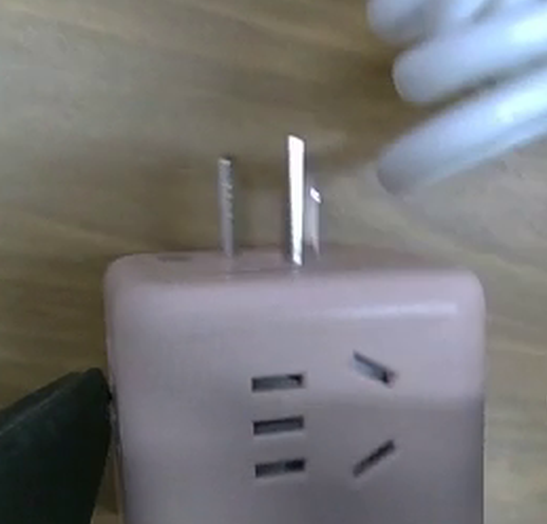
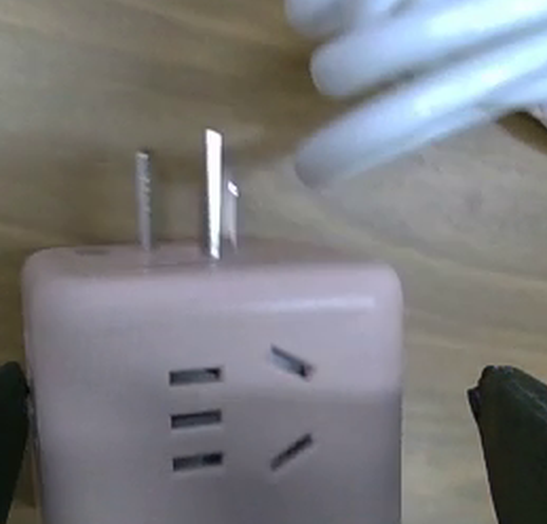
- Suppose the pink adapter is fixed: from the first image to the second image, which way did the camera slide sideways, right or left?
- right
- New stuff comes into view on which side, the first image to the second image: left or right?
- right
